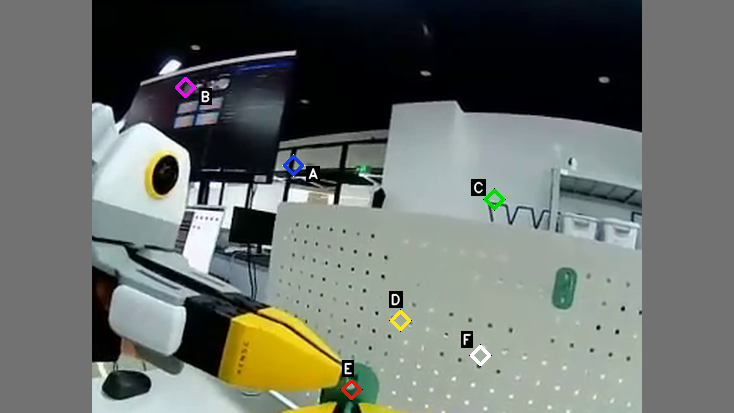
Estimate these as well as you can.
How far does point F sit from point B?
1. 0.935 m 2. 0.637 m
1. 0.935 m
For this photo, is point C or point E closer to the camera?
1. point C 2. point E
2. point E
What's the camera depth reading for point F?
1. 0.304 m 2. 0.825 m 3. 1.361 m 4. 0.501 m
1. 0.304 m
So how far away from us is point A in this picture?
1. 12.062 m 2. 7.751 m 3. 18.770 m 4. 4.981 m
4. 4.981 m
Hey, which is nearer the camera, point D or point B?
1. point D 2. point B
1. point D
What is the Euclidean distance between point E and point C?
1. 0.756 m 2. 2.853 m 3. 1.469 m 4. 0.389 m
2. 2.853 m
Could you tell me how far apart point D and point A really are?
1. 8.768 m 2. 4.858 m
2. 4.858 m
